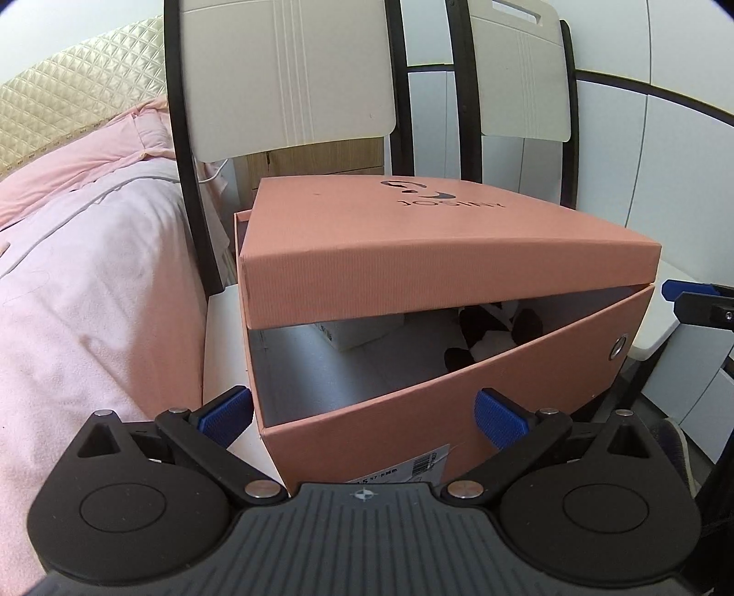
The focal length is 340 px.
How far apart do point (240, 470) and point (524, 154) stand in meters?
0.967

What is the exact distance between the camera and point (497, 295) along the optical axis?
152mm

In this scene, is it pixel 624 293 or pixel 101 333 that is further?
pixel 624 293

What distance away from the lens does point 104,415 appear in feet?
0.255

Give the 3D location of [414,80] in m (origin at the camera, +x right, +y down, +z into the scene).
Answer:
(0.193, -0.880, 1.106)

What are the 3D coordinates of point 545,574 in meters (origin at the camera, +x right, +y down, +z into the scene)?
(0.028, 0.041, 0.035)

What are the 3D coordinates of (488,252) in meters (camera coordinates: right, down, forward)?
(0.054, -0.024, 0.142)

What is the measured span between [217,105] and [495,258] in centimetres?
40.2

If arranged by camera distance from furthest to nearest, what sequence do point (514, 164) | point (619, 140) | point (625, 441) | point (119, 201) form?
1. point (514, 164)
2. point (619, 140)
3. point (119, 201)
4. point (625, 441)

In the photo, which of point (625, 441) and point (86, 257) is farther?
point (86, 257)

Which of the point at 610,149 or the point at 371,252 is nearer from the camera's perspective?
the point at 371,252

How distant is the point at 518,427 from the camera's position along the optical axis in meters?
0.097

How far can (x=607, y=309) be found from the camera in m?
0.170

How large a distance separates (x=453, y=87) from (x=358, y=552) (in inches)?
47.76

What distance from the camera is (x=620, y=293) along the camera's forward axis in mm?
207

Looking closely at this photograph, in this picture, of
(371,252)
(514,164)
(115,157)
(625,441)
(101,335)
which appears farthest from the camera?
(514,164)

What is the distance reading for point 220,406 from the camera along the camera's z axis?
108 mm

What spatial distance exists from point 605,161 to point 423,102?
78.1 centimetres

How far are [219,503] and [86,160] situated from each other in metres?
0.868

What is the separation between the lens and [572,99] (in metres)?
0.547

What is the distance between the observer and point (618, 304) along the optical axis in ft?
0.571

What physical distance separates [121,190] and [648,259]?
572mm

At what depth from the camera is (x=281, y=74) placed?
366 millimetres
